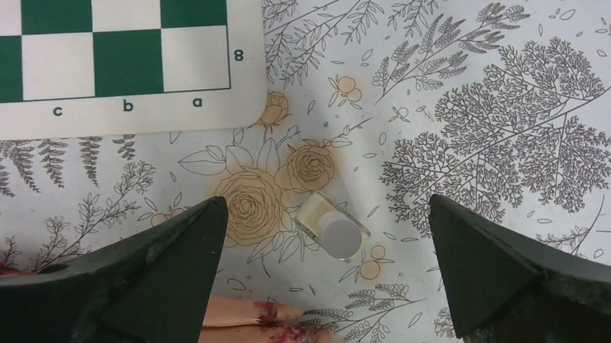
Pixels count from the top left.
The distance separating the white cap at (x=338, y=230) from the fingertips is 30 mm.
